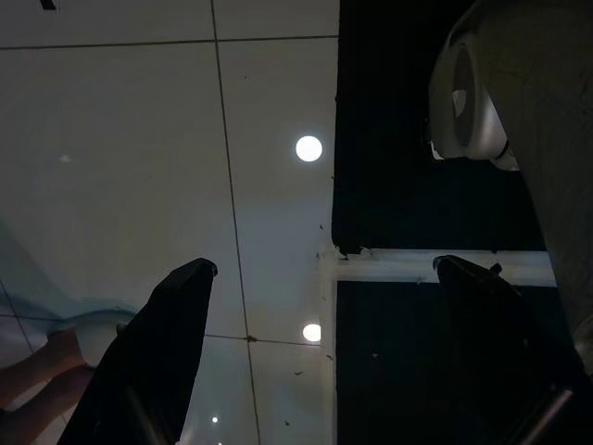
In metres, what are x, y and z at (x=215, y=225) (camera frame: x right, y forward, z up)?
(-0.158, 0.711, -0.008)

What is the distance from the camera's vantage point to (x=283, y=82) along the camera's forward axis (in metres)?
0.581

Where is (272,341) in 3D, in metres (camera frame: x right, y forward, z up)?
(-0.058, 0.814, -0.259)

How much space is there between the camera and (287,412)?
2.963ft

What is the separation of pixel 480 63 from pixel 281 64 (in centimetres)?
37.1

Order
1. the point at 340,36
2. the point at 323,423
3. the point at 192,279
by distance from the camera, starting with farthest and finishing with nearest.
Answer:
the point at 323,423
the point at 340,36
the point at 192,279

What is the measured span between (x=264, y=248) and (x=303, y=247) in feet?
0.247

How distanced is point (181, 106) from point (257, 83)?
13.6 centimetres

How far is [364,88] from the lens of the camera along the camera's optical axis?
22.07 inches

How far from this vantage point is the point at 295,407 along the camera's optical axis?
0.891 meters

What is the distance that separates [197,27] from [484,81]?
463 millimetres

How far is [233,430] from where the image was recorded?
3.161 feet

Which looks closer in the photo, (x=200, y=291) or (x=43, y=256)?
(x=200, y=291)

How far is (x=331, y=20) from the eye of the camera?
53.4 centimetres

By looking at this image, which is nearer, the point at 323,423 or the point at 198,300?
the point at 198,300

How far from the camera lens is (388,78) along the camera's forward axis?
547 mm

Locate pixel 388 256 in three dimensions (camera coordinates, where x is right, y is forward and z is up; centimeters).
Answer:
(15.7, 66.7, -6.2)

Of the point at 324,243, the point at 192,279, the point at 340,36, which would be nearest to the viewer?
the point at 192,279

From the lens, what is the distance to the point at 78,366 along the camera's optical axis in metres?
0.894

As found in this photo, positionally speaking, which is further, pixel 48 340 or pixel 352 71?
pixel 48 340

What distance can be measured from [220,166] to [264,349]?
0.416 m

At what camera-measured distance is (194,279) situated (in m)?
0.093

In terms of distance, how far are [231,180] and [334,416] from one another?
608 millimetres
